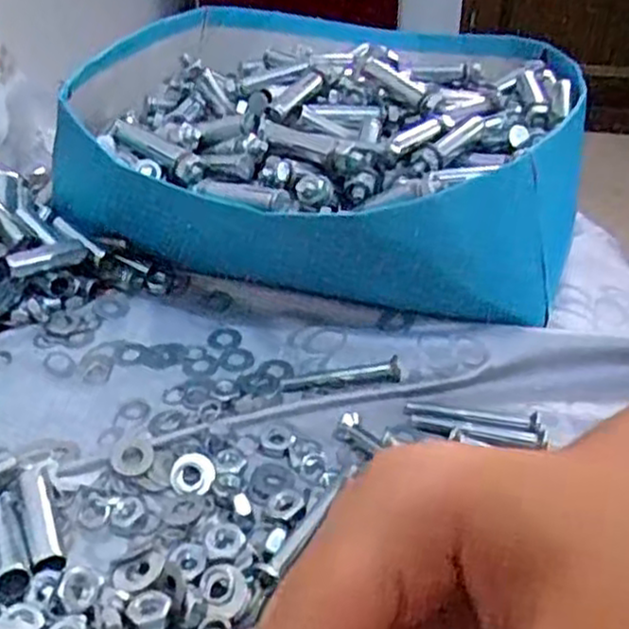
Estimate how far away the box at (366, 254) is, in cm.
45.9
